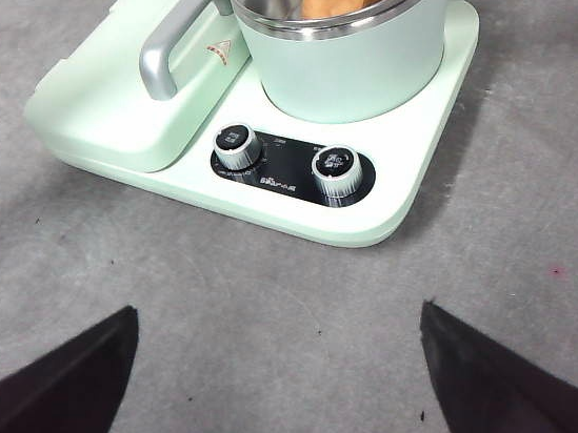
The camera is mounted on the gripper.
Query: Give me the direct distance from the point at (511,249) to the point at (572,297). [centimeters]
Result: Best guess: 4.8 cm.
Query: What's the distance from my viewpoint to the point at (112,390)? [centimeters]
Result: Its depth is about 10.6 cm.
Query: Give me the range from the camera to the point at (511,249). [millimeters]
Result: It's roughly 340 mm from the lens.
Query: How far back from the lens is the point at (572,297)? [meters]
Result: The camera is 0.313 m from the point at (572,297).
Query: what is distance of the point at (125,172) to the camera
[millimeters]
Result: Roughly 398 mm.
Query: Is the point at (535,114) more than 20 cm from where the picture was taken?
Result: yes
